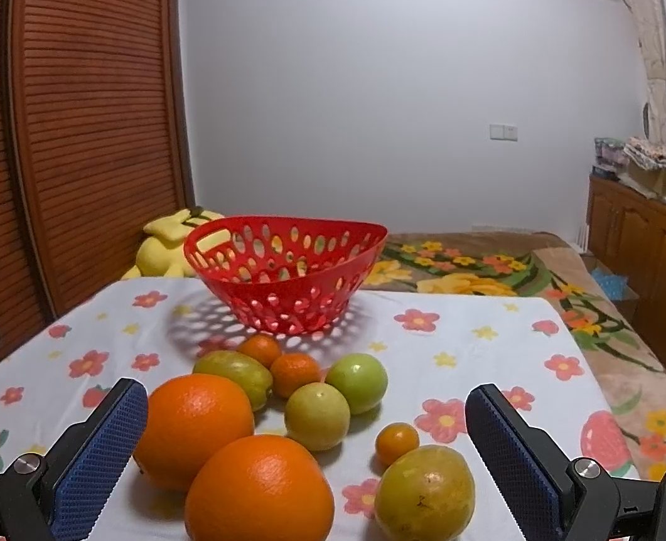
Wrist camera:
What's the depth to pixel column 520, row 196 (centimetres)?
210.9 centimetres
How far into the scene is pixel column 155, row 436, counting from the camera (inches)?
8.0 inches
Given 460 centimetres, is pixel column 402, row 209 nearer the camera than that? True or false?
true
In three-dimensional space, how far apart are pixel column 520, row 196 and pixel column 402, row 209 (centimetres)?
74.4 centimetres
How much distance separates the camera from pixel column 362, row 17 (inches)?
73.1 inches
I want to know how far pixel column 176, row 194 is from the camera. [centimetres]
139.3 centimetres
